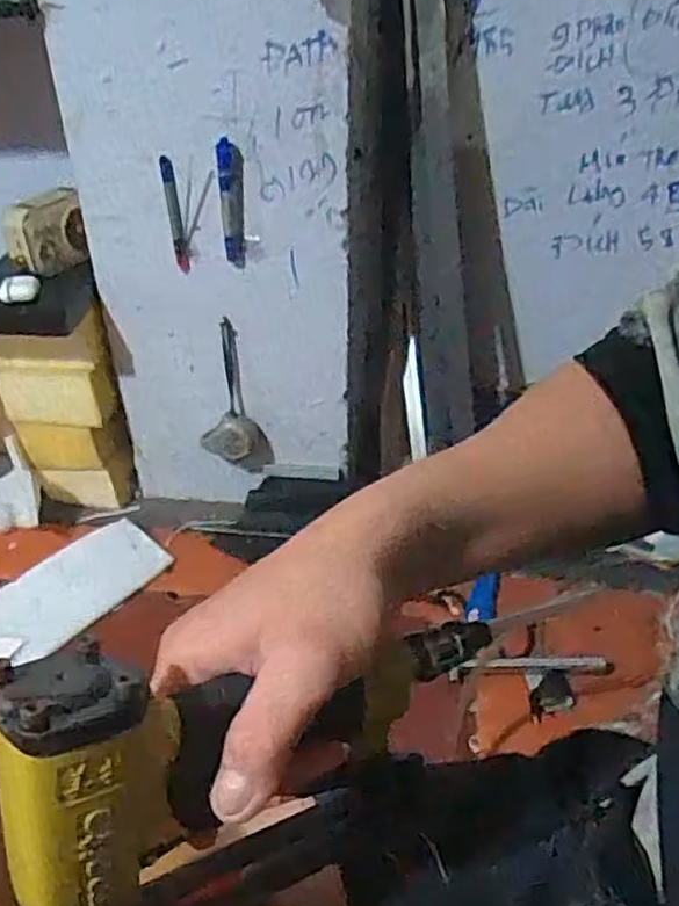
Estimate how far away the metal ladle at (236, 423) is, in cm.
106.1
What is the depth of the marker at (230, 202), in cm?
90.1
